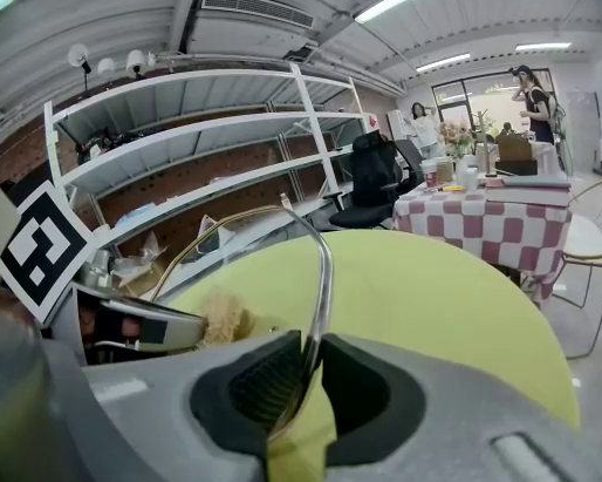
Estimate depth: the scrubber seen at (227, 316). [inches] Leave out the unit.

6.0

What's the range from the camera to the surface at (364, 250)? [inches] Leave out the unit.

11.8

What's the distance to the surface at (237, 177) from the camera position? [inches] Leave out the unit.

46.0

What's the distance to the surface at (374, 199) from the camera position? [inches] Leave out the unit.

62.2

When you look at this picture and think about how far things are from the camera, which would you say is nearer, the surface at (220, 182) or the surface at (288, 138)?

surface at (220, 182)

